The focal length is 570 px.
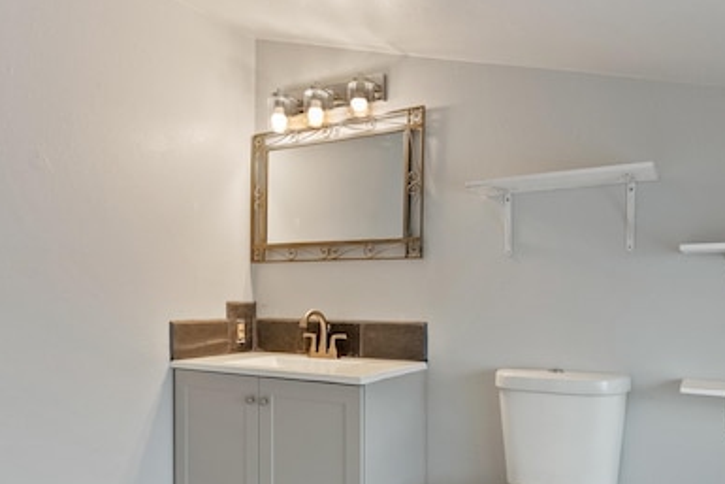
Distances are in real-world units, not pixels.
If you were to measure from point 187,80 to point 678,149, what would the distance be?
187 centimetres

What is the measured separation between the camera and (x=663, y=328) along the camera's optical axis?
1.69 m

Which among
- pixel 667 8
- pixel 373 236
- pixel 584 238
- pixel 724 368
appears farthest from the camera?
pixel 373 236

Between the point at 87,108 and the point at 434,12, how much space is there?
120 centimetres

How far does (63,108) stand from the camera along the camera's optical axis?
6.61 ft

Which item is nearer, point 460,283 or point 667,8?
point 667,8

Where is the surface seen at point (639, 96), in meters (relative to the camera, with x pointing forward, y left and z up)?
(1.81, -0.91, 0.47)

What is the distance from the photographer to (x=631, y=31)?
4.93 feet

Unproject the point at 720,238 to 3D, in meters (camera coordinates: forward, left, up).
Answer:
(1.63, -1.09, 0.01)

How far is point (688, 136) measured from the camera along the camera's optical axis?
172 cm

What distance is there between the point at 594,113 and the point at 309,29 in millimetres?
1168

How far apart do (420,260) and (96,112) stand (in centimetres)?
125

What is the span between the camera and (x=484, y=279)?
2.05 meters

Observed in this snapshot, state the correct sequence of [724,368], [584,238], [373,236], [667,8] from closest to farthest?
1. [667,8]
2. [724,368]
3. [584,238]
4. [373,236]

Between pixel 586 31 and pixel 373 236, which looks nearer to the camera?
pixel 586 31

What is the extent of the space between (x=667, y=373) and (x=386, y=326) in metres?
1.04

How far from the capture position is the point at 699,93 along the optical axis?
5.62 ft

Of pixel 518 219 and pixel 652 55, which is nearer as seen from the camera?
pixel 652 55

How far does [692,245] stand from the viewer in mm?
1571

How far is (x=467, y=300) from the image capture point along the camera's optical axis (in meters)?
2.08

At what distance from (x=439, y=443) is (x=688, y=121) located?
55.2 inches

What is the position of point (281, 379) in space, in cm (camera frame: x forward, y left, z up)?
(196, 27, -48)

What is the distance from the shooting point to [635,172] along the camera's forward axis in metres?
1.67
